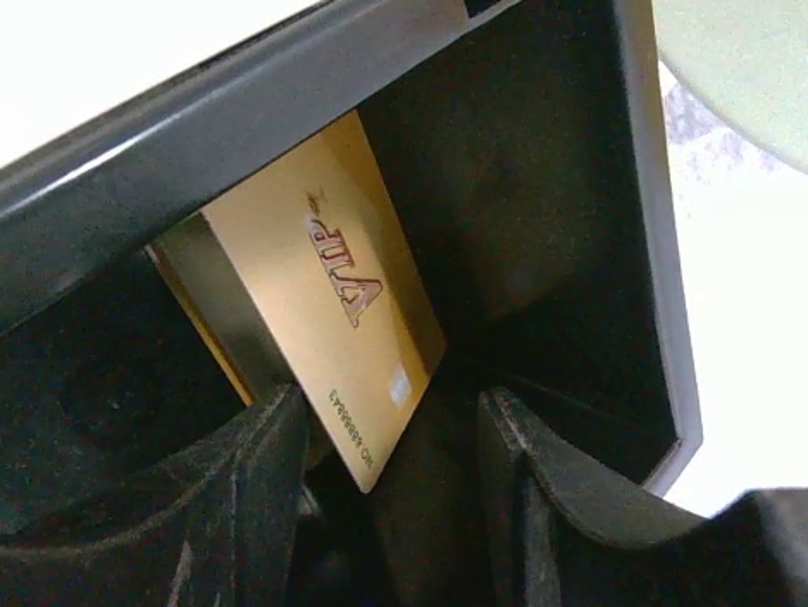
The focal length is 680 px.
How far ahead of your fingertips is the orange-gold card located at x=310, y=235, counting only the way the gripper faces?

Close to 2.5 centimetres.

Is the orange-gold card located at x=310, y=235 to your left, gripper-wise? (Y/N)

Y

